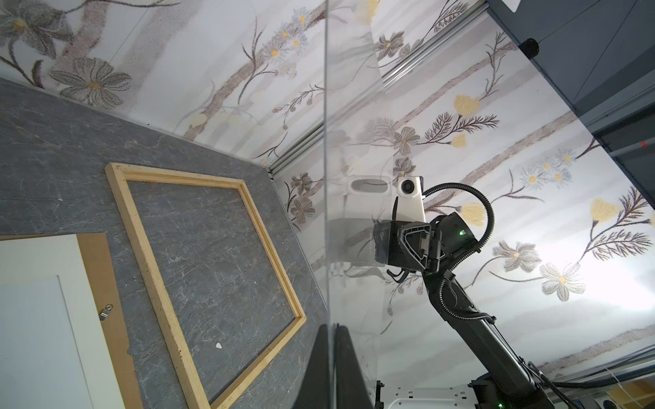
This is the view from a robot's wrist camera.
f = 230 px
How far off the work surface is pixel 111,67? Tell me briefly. Pixel 111,67 is 7.2 cm above the work surface.
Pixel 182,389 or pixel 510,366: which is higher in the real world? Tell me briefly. Of pixel 182,389 and pixel 510,366, pixel 510,366 is higher.
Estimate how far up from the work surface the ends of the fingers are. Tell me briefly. The tool tip's height over the work surface is 35.9 cm.
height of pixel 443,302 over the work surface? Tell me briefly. Pixel 443,302 is 37.5 cm above the work surface.
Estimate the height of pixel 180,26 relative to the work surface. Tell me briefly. Relative to the work surface, the height of pixel 180,26 is 21.3 cm.
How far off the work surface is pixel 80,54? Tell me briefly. Measured up from the work surface, pixel 80,54 is at 6.7 cm.
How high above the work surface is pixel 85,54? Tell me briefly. Pixel 85,54 is 7.1 cm above the work surface.
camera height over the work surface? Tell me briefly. The lens's height over the work surface is 41.0 cm.
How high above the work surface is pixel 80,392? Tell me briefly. Pixel 80,392 is 0.0 cm above the work surface.
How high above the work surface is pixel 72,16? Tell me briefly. Relative to the work surface, the height of pixel 72,16 is 12.0 cm.
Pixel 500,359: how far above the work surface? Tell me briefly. Relative to the work surface, the height of pixel 500,359 is 40.8 cm.
